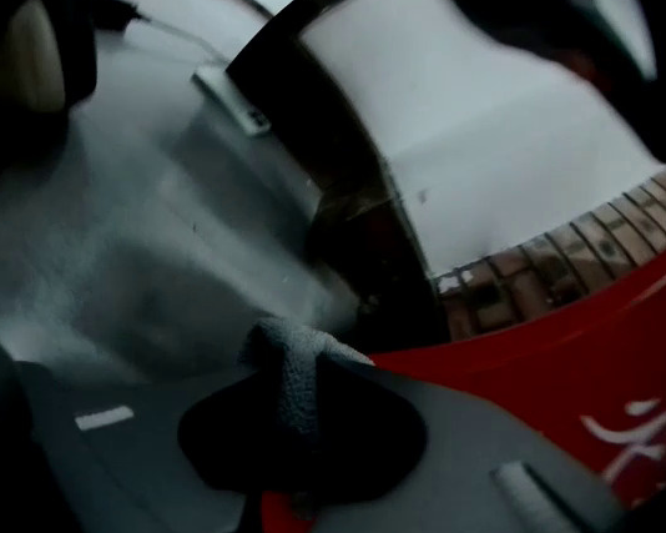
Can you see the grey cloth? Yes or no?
Yes.
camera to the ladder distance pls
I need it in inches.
Can't see any ladder.
